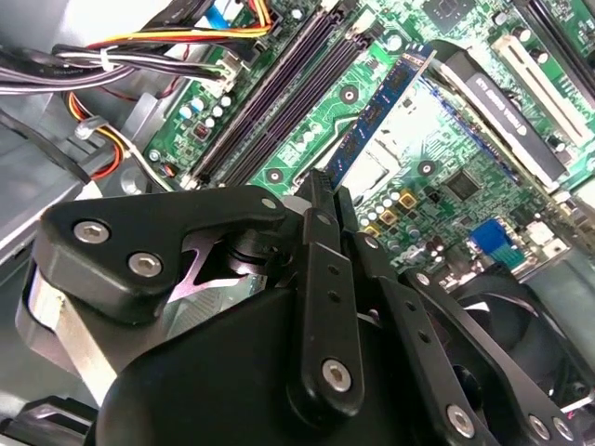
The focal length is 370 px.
> Which one is closer to the lens, the point at (467, 112) or the point at (33, 17), in this image?
point at (467, 112)
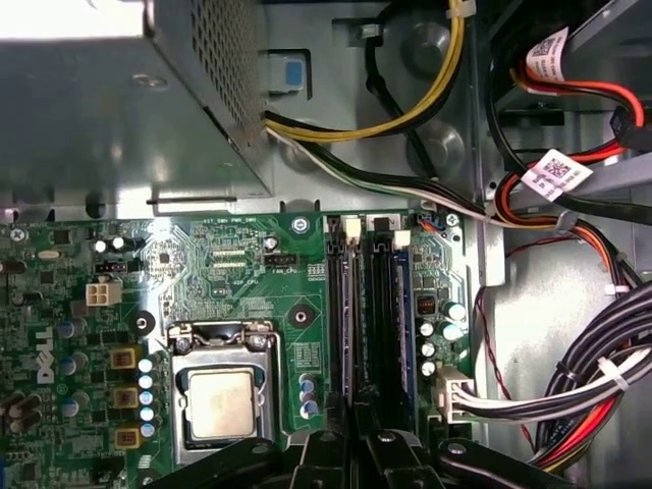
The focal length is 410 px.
> Which one is closer to the lens, the point at (109, 104) or the point at (274, 271), in this image?
point at (109, 104)
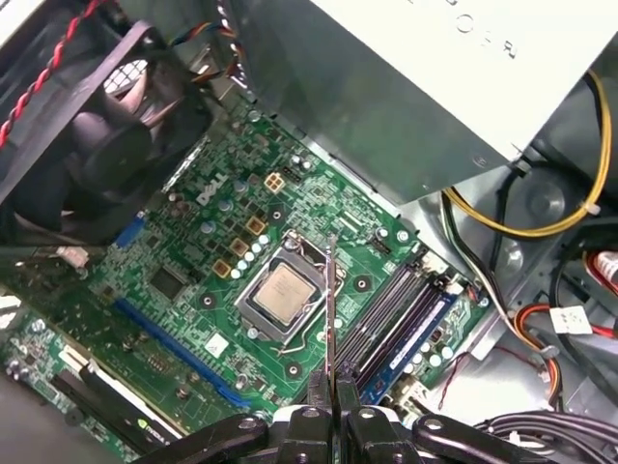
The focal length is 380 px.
> Which one is closer to the lens, the point at (522, 283) or the point at (31, 15), in this image?
point at (31, 15)
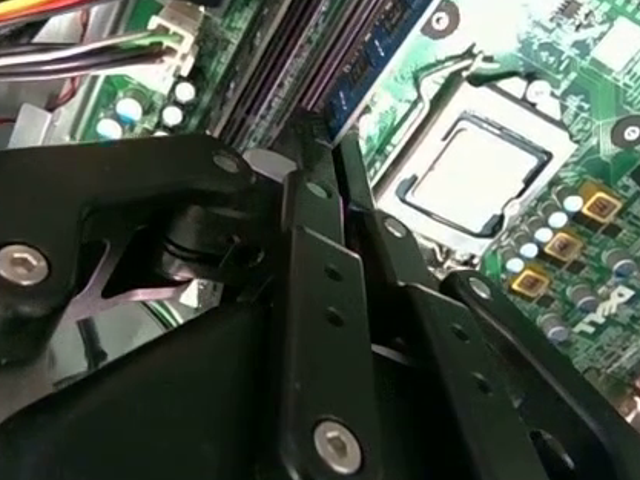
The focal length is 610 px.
> Which one is closer to the lens, the point at (330, 23) or the point at (86, 355), in this image?
point at (330, 23)
